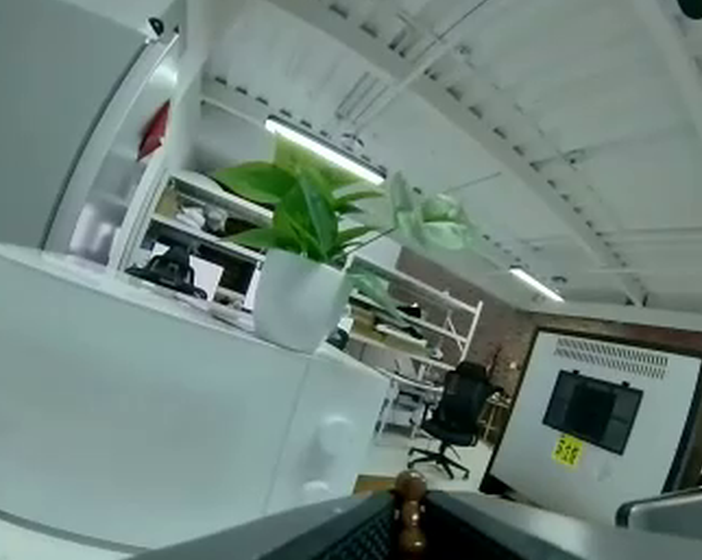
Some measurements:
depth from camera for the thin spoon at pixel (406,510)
About 9.2 cm
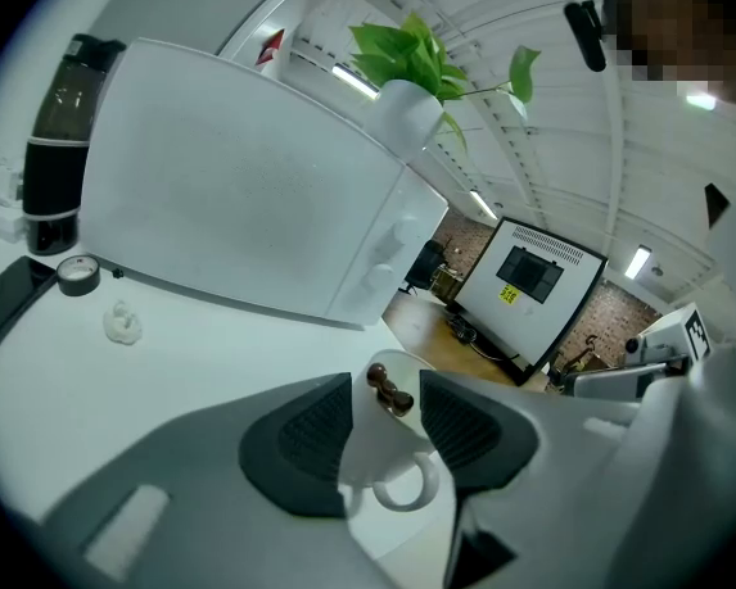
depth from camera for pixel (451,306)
About 77.1 cm
